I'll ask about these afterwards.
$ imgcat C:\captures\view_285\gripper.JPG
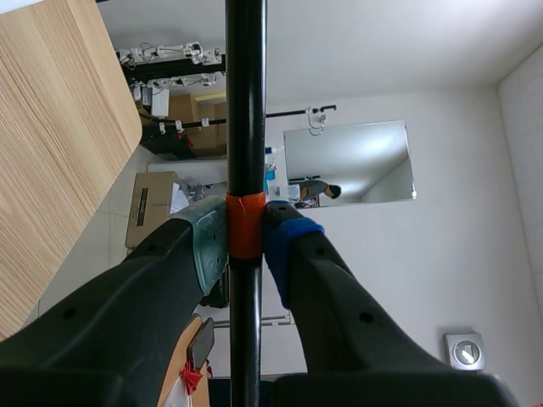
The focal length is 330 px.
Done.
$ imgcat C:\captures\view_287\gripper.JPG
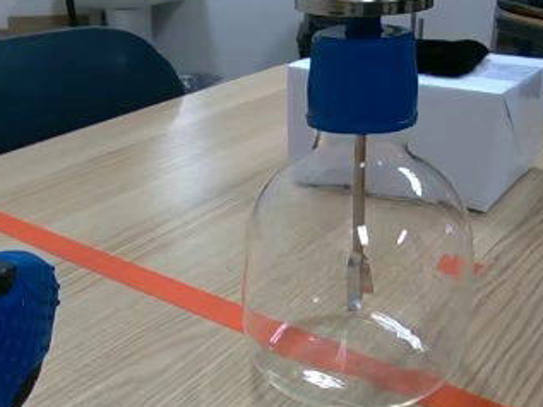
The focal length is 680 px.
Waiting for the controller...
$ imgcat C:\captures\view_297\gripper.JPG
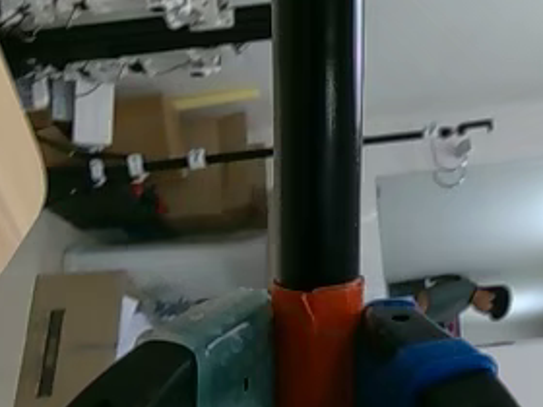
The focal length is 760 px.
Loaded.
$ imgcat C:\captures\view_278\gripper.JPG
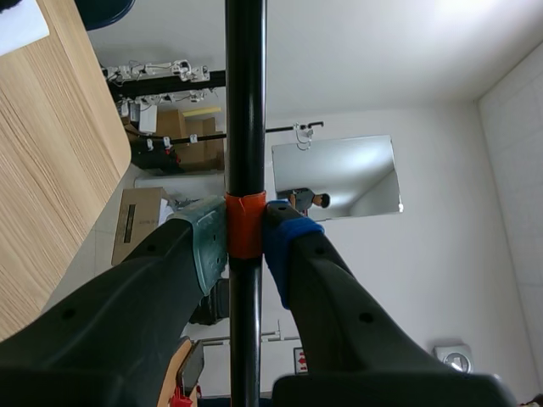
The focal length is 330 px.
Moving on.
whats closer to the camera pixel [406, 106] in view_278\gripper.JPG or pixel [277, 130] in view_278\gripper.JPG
pixel [277, 130] in view_278\gripper.JPG
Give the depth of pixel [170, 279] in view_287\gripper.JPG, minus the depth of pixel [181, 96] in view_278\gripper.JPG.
-1.51 metres
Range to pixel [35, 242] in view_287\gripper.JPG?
roughly 0.42 metres
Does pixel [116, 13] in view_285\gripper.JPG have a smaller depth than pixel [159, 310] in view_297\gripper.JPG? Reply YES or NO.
YES
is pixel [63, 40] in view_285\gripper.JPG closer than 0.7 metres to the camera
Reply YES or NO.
YES
